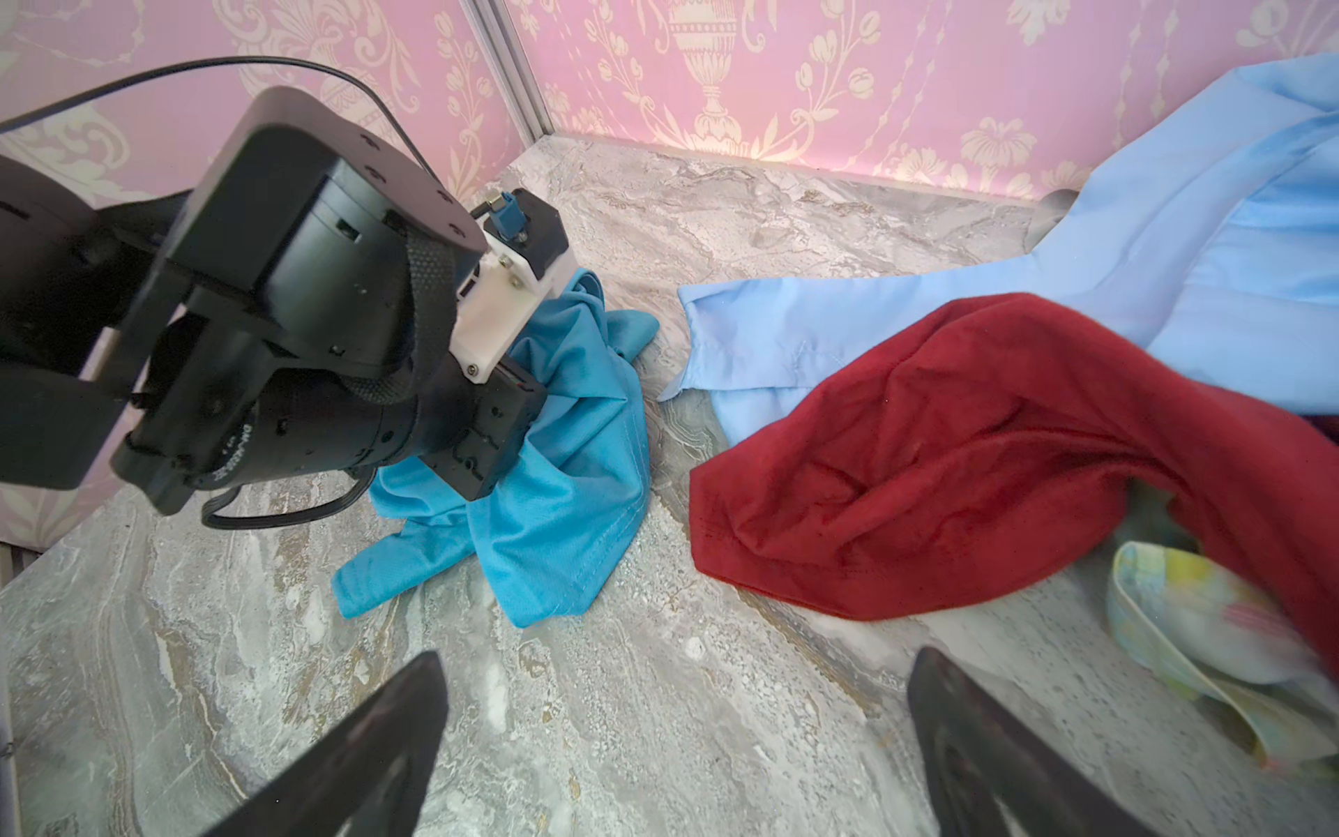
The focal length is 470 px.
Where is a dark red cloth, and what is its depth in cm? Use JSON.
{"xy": [941, 478], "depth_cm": 21.9}
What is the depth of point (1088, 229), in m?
0.298
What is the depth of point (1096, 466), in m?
0.183
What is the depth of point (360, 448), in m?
0.194
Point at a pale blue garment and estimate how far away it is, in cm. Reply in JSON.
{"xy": [1192, 248], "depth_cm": 22.5}
